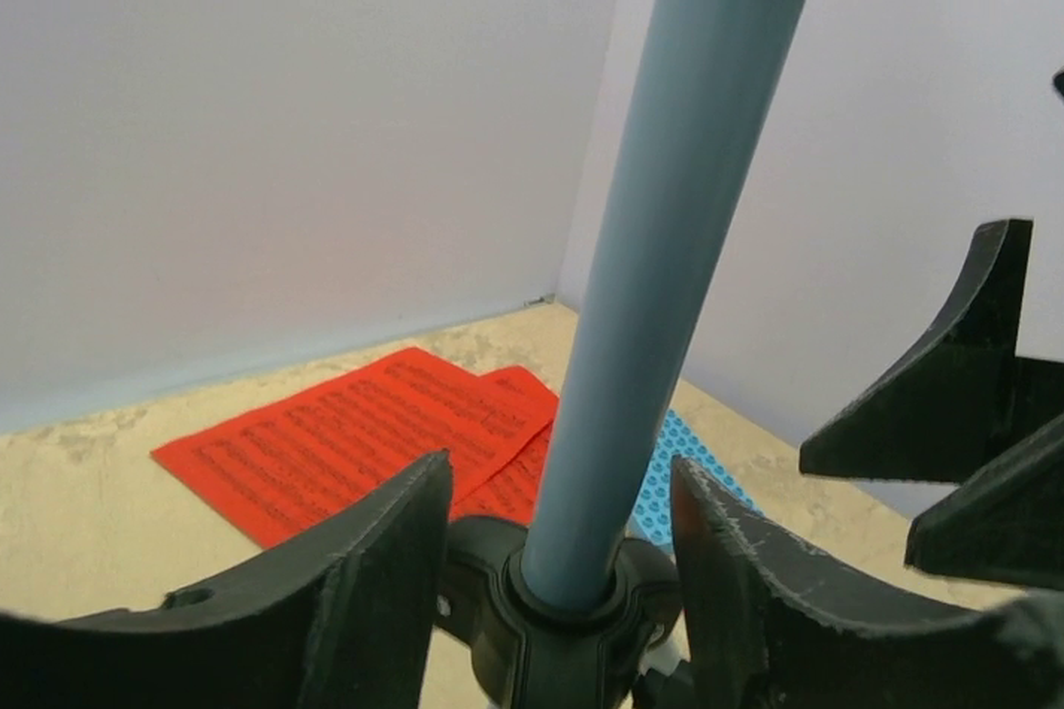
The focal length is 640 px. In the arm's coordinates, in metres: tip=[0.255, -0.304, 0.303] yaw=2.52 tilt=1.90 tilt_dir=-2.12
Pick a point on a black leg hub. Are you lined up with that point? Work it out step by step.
Black leg hub: at (554, 657)
Where the gripper would land if lowered vertically: below the picture
Error right in the picture ≈ 0.004 m
Error up in the picture ≈ -0.038 m (measured parallel to the ground, though from here the point appears above the landing spot)
Picture right, in the arm's axes = (cos(yaw), sin(yaw)) = (cos(2.52), sin(2.52)) = (-0.813, 0.582)
Picture up, in the arm's axes = (-sin(yaw), cos(yaw)) = (-0.582, -0.813)
Move = error right × picture right + error up × picture up = 0.004 × (-0.813, 0.582) + (-0.038) × (-0.582, -0.813) = (0.019, 0.033) m
New position = tip + move = (0.255, -0.304) + (0.019, 0.033) = (0.274, -0.271) m
Distance to move = √(0.019² + 0.033²) = 0.038 m
Lined up (within 0.02 m)? 0.038 ≥ 0.02, so no
